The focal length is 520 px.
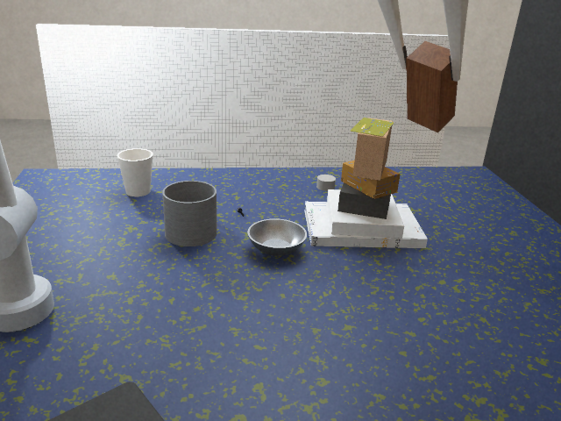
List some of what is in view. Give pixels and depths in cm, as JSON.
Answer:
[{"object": "bowl", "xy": [277, 236], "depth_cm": 89.3}, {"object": "block", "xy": [430, 87], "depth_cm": 58.4}, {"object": "box", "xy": [362, 203], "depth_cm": 88.9}, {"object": "card", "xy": [372, 126], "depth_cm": 86.2}]

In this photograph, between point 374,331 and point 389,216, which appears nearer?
point 374,331

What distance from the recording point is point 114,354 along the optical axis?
628 millimetres

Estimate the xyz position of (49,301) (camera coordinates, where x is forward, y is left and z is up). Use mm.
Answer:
(680, 304, -120)

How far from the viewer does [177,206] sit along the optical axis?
831 mm

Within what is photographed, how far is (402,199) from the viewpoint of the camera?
1.071 metres

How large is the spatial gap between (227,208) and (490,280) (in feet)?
1.573

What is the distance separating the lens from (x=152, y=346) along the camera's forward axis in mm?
645

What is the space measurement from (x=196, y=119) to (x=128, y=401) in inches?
38.24

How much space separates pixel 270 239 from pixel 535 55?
2.216 ft

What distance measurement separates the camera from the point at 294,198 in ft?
3.442

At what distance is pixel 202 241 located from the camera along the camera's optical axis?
2.844 feet

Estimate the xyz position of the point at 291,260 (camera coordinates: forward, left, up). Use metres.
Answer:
(0.841, -0.018, -0.080)

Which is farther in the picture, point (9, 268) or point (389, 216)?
point (389, 216)

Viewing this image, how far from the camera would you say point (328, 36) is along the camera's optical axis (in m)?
1.355

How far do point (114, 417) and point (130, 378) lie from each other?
0.219 ft

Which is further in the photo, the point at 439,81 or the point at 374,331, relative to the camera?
the point at 374,331

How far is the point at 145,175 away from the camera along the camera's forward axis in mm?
1007
